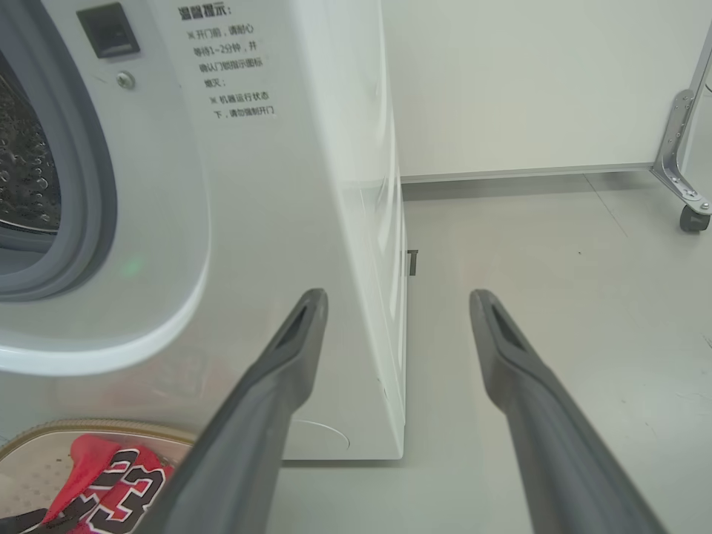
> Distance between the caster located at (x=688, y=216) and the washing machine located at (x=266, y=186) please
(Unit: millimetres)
783 mm
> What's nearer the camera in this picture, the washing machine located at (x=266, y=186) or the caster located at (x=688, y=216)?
the washing machine
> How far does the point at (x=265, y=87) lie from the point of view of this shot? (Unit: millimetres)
148 mm
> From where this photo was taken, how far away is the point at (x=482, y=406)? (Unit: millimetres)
444 mm
